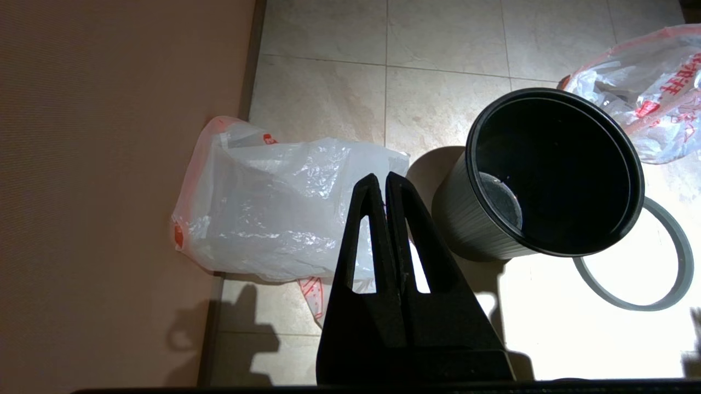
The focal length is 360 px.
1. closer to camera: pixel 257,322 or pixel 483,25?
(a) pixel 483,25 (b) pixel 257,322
(b)
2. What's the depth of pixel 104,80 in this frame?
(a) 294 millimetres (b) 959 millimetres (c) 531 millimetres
(a)
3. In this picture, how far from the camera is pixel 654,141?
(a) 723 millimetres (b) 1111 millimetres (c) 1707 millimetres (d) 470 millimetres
(a)
